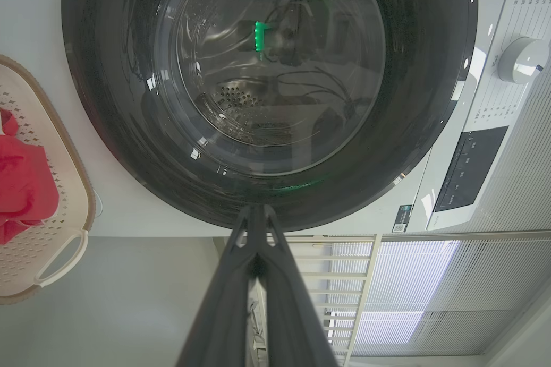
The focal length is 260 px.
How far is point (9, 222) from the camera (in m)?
0.370
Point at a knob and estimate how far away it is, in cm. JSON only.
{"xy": [521, 59], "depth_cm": 31.2}
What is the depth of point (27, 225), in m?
0.399
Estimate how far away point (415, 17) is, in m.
0.276
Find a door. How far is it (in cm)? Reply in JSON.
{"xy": [112, 144], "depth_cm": 37.0}
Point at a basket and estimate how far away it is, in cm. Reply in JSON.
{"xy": [75, 165], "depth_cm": 43.0}
